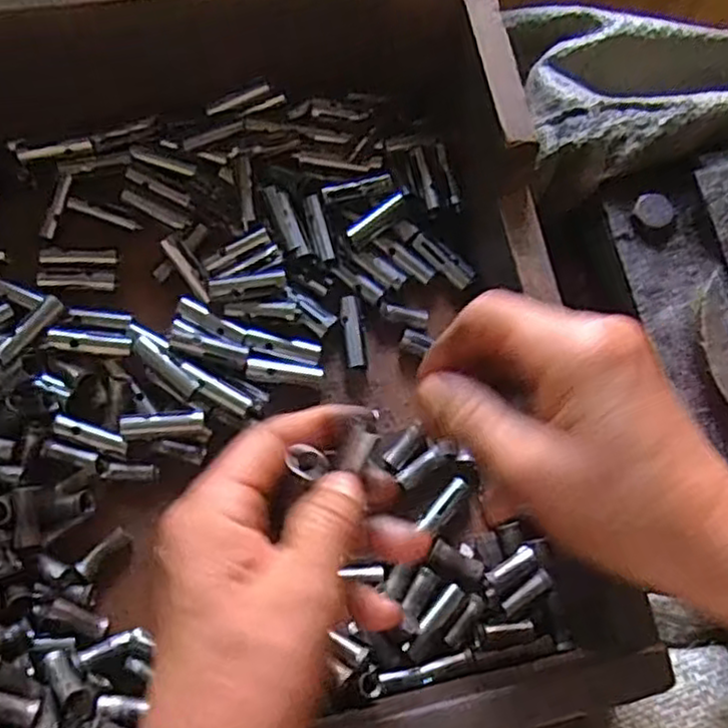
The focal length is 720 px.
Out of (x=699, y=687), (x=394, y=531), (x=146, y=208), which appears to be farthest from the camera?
(x=146, y=208)

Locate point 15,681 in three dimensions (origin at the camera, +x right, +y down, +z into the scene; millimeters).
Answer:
(-135, 123, 280)

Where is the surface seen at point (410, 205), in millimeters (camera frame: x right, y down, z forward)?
(24, -82, 375)

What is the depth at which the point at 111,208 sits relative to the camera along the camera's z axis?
366mm

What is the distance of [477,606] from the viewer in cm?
32.6

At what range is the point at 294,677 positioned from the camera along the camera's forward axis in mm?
203

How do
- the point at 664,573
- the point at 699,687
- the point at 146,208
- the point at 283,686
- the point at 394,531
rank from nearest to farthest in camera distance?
1. the point at 283,686
2. the point at 664,573
3. the point at 394,531
4. the point at 699,687
5. the point at 146,208

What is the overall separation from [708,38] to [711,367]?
0.564 feet

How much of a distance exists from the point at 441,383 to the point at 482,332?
27 millimetres

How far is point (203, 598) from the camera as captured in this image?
210mm

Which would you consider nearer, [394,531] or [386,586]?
[394,531]

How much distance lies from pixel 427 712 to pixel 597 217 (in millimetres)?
246

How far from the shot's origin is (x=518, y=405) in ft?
0.819

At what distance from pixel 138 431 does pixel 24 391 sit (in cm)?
5.6

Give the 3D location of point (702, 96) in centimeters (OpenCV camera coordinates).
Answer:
(16.5, -13.1, 35.4)

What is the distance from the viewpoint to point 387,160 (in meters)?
0.376

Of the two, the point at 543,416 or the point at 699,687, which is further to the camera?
the point at 699,687

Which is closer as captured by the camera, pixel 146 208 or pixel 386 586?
pixel 386 586

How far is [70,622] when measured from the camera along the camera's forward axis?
0.304m

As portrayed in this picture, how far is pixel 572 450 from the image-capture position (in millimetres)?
229

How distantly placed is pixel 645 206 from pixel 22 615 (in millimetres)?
340

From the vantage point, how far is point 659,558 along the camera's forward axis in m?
0.225

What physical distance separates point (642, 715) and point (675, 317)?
0.601 ft
